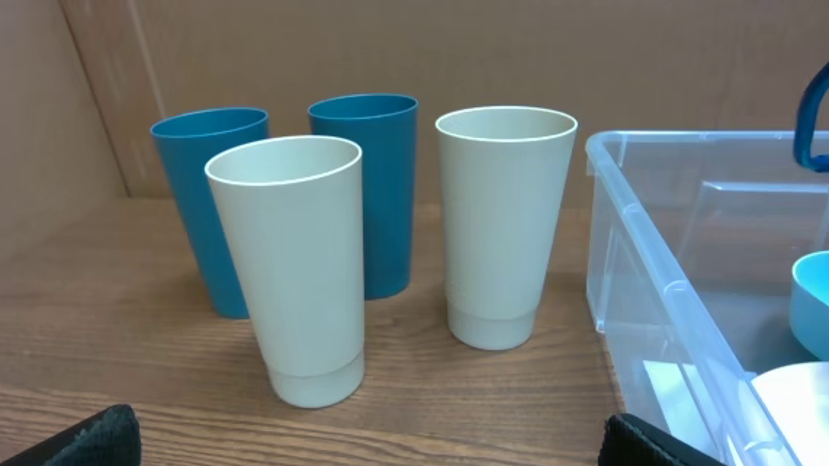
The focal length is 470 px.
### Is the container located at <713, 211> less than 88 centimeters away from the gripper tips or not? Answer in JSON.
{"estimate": true}

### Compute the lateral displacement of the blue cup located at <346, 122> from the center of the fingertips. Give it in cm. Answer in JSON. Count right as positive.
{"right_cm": -2.1}

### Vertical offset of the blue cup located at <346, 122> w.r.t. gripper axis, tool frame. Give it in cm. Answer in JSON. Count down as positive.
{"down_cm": -1.2}

